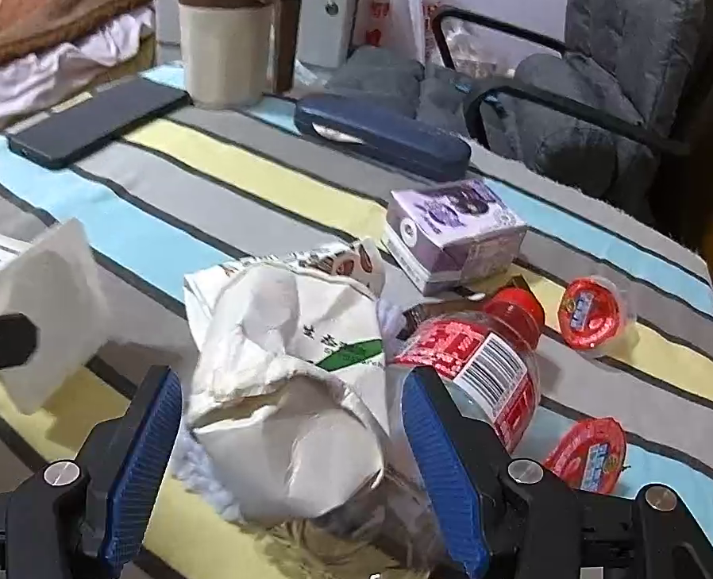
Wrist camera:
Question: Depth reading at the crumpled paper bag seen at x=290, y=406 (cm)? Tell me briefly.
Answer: It's about 10.4 centimetres away.

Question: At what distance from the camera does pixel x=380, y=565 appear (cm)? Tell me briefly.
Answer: I'd say 11.5 centimetres.

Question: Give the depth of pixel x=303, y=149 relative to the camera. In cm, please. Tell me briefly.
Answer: Roughly 36.0 centimetres.

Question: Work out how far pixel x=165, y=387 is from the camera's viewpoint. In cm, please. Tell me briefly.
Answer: That's 10.3 centimetres.

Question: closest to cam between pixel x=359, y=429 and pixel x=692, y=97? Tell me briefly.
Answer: The nearer one is pixel x=359, y=429.

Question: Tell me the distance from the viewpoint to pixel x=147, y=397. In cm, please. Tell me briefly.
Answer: Close to 9.7 centimetres.

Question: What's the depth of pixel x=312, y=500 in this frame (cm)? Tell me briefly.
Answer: Roughly 10.2 centimetres from the viewpoint.

